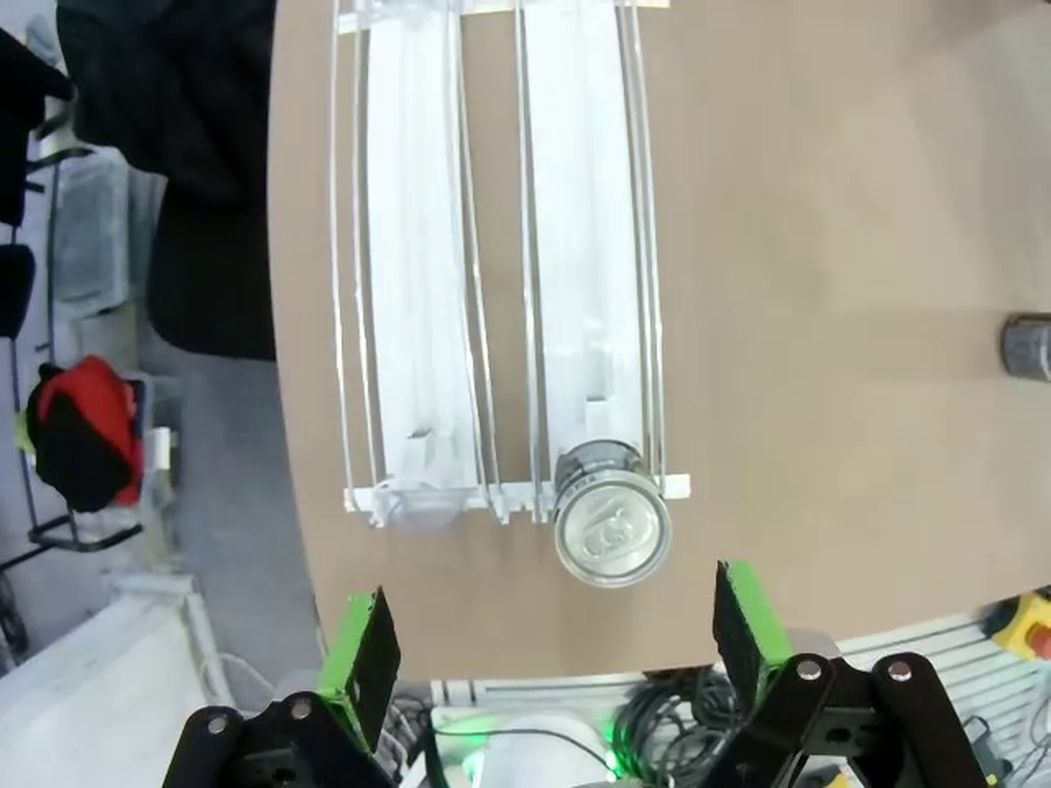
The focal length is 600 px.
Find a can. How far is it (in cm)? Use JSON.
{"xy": [611, 509], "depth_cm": 26.8}
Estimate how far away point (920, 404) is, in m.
0.396
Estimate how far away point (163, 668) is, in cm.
131.1
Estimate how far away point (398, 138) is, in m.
0.389
